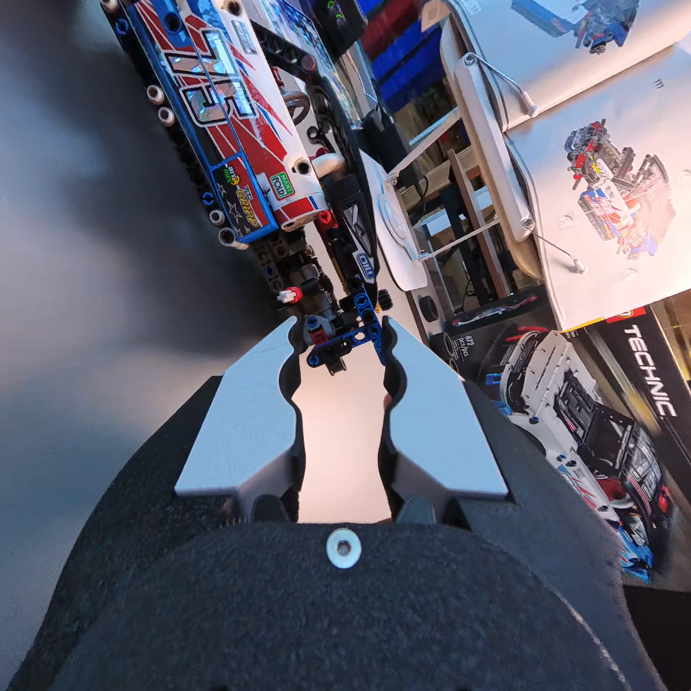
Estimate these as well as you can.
Operator: Work out how far the spot at (187, 454) is from the camera's viewpoint.
Robot: Close to 2.7 inches.
Operator: Looking at this photo, what's the depth of the spot at (550, 314)?
Robot: Its depth is about 16.8 inches.
Operator: Estimate the distance that separates the spot at (468, 208) and the spot at (82, 588).
Robot: Just about 70.1 inches.
Operator: Compared with the spot at (324, 19), is the spot at (82, 588) closer to the camera?
Robot: Yes.
